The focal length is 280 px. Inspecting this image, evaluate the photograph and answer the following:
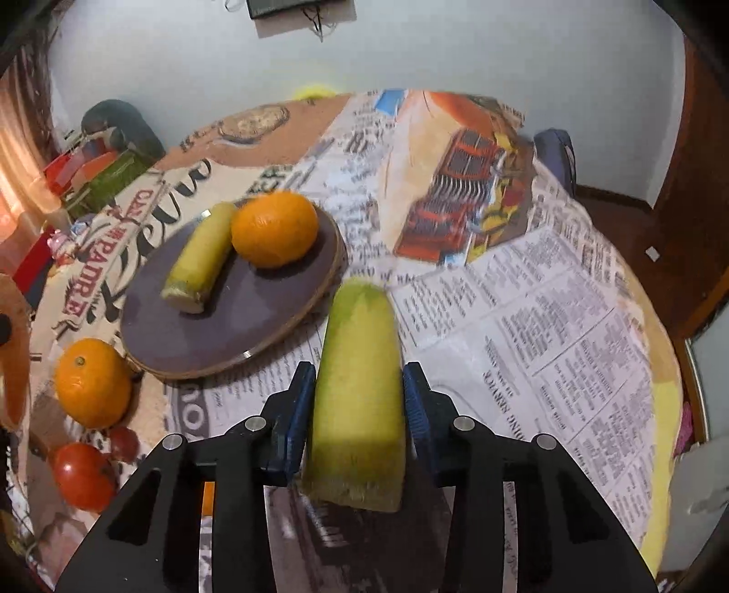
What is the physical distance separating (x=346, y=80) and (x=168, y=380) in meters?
1.234

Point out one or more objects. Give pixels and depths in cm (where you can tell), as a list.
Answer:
- plate (228,328): 17.3 cm
- tomato (84,474)

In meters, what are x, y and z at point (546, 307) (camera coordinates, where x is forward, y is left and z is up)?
(0.151, -0.123, -0.004)

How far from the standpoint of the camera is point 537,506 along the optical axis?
45 mm

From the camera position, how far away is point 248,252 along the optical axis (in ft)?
0.599

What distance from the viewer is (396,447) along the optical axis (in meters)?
0.093

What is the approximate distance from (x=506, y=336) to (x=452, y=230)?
0.315 ft

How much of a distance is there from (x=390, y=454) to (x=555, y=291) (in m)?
0.153

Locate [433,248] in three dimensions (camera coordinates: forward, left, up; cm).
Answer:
(19.6, -5.6, 3.8)

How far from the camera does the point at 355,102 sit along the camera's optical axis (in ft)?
1.345

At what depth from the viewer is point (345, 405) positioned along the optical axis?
9.5cm

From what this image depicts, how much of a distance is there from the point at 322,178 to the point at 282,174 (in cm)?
6.5

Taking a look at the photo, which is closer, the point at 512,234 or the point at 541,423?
the point at 541,423

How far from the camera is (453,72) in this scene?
2.704 ft

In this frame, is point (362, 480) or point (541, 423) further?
point (541, 423)

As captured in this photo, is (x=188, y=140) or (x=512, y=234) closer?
(x=512, y=234)

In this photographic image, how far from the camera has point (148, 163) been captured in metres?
1.107

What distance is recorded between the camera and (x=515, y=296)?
161 millimetres
